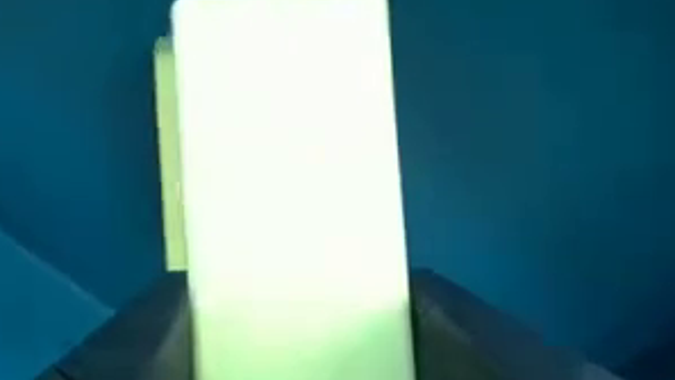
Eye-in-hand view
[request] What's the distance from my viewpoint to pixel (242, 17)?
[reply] 3.7 inches
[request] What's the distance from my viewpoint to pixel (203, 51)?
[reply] 3.7 inches
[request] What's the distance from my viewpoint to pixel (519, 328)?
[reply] 3.5 inches
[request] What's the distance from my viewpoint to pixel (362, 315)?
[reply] 3.8 inches
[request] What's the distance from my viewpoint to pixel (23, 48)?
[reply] 6.7 inches
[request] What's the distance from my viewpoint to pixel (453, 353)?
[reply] 3.3 inches
